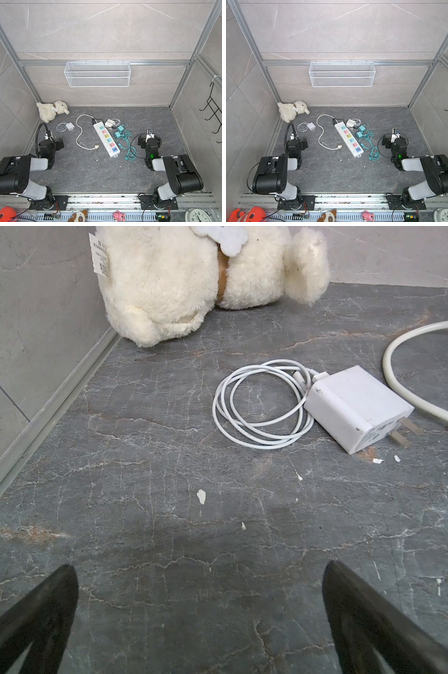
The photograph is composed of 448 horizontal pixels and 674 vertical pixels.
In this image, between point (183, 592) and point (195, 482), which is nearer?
point (183, 592)

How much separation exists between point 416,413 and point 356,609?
19.7 cm

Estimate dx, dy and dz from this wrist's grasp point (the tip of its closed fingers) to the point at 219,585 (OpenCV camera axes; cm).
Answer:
(0.7, 2.6, 5.3)

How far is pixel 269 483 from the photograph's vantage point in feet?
0.603

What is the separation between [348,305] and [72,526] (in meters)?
0.365

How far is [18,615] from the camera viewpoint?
6.8 centimetres

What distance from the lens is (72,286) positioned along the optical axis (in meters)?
0.301

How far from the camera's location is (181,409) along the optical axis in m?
0.223

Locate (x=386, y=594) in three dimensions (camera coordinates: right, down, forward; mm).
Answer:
(87, 73, 149)

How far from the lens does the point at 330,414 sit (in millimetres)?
191

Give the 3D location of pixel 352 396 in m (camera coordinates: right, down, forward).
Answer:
(0.091, -0.036, 0.189)

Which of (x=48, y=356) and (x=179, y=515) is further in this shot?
(x=48, y=356)

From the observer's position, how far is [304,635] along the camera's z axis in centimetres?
13.8

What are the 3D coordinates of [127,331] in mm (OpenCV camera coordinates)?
(-93, -106, 228)

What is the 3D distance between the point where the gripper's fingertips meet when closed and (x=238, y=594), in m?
0.062

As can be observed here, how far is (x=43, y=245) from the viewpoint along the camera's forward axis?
253 millimetres

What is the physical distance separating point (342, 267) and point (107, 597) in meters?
0.450

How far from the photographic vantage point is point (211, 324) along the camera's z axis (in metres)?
0.298

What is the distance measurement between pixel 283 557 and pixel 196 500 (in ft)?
0.209

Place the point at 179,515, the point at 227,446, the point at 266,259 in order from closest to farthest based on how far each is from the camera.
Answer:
the point at 179,515
the point at 227,446
the point at 266,259

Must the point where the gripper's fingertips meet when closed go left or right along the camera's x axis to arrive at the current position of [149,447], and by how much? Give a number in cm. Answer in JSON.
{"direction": "left", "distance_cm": 5.2}

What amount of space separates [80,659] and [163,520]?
7.8 centimetres

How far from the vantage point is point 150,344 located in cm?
23.1

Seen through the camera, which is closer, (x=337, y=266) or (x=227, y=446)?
(x=227, y=446)

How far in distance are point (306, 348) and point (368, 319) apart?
0.091 m

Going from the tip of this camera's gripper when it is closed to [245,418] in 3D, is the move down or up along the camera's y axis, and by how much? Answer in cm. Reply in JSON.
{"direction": "up", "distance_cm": 7.2}

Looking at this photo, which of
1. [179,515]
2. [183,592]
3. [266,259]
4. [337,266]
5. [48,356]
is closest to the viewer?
[183,592]
